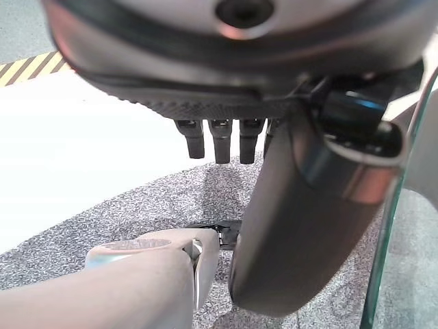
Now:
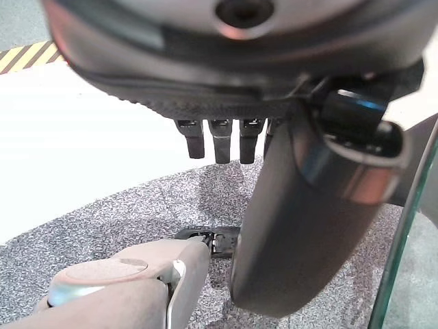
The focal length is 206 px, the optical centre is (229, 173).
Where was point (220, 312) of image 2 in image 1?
[229, 302]
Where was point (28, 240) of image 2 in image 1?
[39, 243]
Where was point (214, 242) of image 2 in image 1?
[220, 234]
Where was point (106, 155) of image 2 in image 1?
[112, 157]
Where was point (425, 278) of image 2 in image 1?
[426, 261]
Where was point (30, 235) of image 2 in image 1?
[41, 237]
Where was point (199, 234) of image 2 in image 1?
[206, 227]
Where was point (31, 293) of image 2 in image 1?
hidden
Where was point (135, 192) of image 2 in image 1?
[141, 191]
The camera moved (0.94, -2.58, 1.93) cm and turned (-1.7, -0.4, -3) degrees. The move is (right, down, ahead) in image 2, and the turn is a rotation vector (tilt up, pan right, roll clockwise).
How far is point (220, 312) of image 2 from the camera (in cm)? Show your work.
Same point in image 1: (229, 302)
Lens distortion: small
Without the rotation = (229, 302) rotated by (1.7, 0.4, 3) degrees = (224, 294)
Disparity in y = 294 - 312 = -18 px
Pixels from centre = 294 - 173 = 121 px
Depth = (focal length × move down - pixels from centre × move ahead) / disparity = (206 × (-2.58) - 121 × 1.93) / (-18) = (-531.48 - 233.53) / (-18) = -765.01 / (-18) = 42.5 cm
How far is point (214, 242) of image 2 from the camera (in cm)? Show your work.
Same point in image 1: (220, 234)
Lens distortion: small
Without the rotation = (220, 234) rotated by (1.7, 0.4, 3) degrees = (219, 227)
Disparity in y = 227 - 242 = -15 px
Pixels from centre = 227 - 173 = 54 px
Depth = (focal length × move down - pixels from centre × move ahead) / disparity = (206 × (-2.58) - 54 × 1.93) / (-15) = (-531.48 - 104.22) / (-15) = -635.7 / (-15) = 42.4 cm
